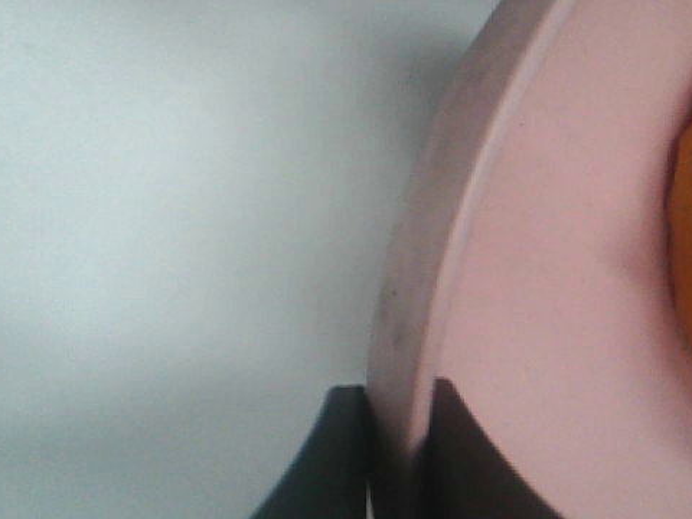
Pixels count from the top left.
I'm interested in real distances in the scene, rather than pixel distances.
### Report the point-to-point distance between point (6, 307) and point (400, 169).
about 125 mm

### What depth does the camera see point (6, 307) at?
about 177 mm

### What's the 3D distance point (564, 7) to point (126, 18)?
about 123 mm

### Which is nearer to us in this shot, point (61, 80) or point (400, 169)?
point (61, 80)

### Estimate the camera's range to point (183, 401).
about 211 mm

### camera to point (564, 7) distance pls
about 93 mm

